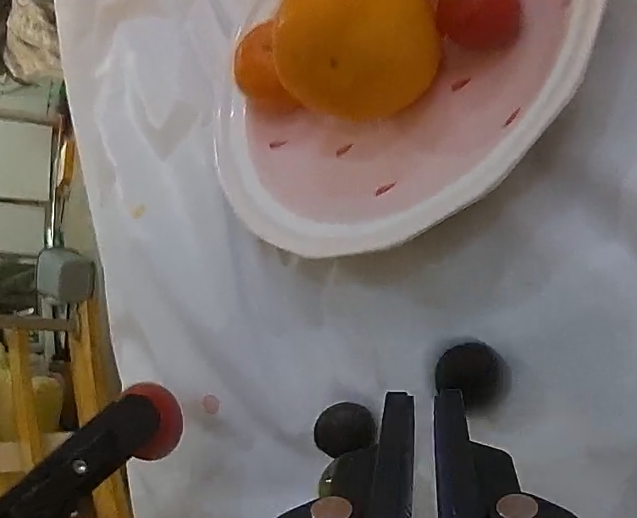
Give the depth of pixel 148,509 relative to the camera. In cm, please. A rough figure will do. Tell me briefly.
Pixel 148,509 has a depth from the camera of 30 cm.
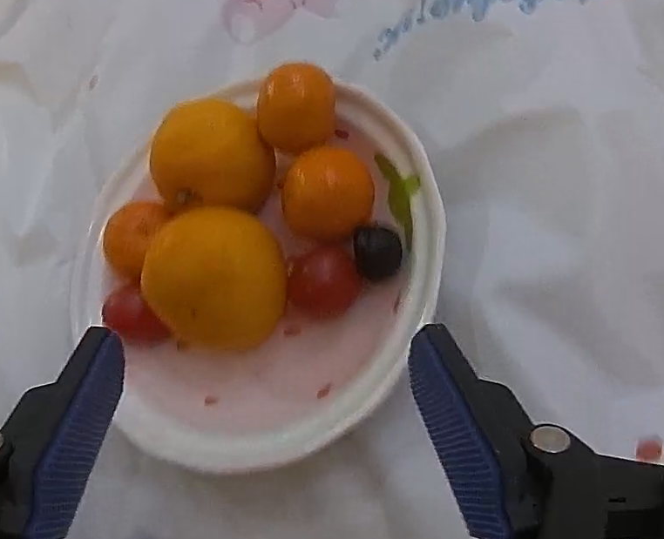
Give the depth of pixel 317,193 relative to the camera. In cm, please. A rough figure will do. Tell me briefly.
Pixel 317,193 has a depth from the camera of 22 cm.
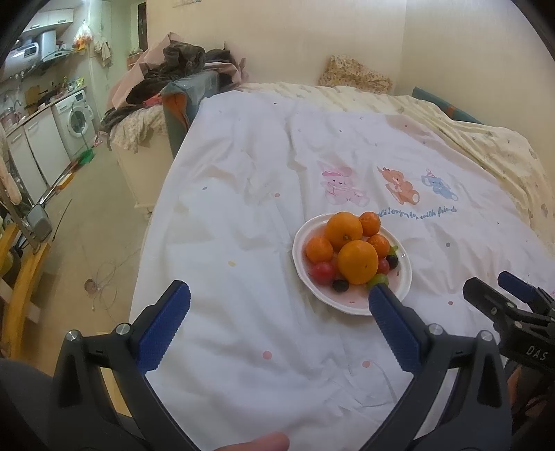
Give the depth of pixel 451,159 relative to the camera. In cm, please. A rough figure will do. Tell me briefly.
Pixel 451,159 has a depth from the camera of 61 cm.
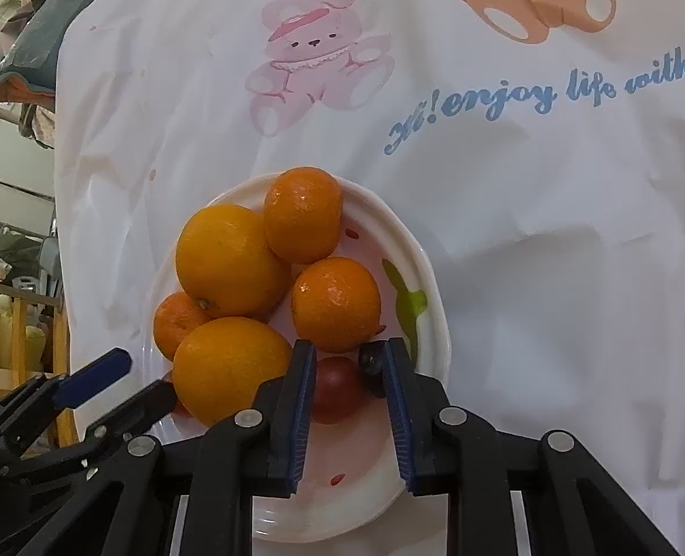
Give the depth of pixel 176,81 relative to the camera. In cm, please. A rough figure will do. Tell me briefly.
Pixel 176,81 has a depth from the camera of 28 cm.
